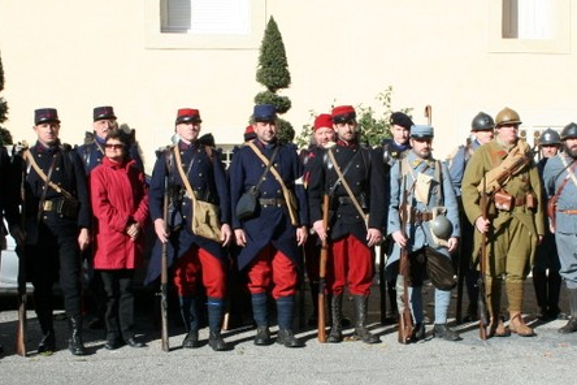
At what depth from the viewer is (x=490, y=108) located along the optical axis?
17945 mm

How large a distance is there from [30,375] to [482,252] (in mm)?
4129

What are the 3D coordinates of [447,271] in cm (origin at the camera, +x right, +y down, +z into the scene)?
(143, 71, 1023)

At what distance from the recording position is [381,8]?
1779cm

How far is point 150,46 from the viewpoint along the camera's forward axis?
17.6 metres

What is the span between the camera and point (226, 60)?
58.2 feet

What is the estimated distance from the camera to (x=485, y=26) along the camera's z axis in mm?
17869

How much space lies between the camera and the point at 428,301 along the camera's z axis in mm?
12911

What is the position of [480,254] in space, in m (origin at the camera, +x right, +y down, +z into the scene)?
(1.77, 0.57, 10.49)

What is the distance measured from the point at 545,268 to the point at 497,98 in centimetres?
683

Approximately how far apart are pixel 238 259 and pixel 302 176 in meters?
0.94

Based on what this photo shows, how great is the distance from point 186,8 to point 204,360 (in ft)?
31.6

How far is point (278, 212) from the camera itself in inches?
394

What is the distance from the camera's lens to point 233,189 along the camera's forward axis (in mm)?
10064

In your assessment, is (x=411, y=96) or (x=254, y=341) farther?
(x=411, y=96)

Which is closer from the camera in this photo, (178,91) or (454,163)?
(454,163)

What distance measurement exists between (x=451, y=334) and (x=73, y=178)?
11.9 ft

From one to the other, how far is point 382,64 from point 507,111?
728cm

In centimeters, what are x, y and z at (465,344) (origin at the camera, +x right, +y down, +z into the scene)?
(158, 135, 1013)

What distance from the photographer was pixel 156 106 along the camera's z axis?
17705 mm

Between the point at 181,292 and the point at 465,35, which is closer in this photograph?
the point at 181,292
